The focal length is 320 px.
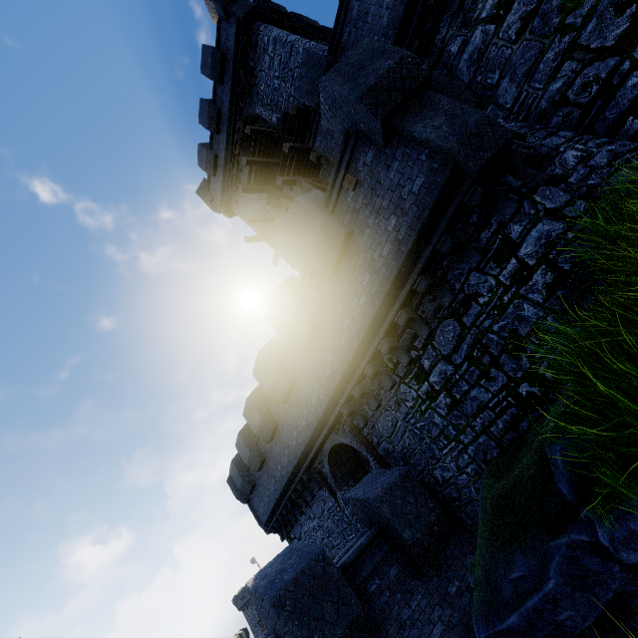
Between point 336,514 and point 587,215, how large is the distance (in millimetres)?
12706

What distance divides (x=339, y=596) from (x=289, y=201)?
15949 millimetres

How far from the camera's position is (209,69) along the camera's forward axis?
17.4m

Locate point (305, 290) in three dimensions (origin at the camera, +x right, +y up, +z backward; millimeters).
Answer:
(-405, 856, -9609)

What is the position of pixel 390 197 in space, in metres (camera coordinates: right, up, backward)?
(1.52, 2.59, -6.81)

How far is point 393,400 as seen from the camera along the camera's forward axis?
8.91 m

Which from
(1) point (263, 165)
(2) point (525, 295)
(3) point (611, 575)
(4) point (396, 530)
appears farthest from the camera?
(1) point (263, 165)

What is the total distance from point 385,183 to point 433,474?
742cm

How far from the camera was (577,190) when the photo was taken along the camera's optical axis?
5.97 metres

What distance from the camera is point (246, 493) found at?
58.1 ft

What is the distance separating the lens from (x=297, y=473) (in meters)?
13.5

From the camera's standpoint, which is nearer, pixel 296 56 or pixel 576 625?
pixel 576 625

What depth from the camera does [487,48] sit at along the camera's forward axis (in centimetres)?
756

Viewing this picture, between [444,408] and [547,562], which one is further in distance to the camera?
[444,408]

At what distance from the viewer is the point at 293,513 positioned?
1561 cm

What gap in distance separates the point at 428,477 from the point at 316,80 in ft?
40.7

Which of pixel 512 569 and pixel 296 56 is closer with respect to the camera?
pixel 512 569

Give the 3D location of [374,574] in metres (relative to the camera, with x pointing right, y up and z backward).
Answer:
(1.19, -5.48, -6.84)

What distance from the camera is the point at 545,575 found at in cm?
350

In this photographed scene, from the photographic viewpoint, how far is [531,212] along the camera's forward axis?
5.52m

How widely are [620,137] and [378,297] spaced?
5.70 meters

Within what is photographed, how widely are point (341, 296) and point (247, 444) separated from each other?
34.0ft

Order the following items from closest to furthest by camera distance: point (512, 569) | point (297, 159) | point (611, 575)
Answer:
1. point (611, 575)
2. point (512, 569)
3. point (297, 159)
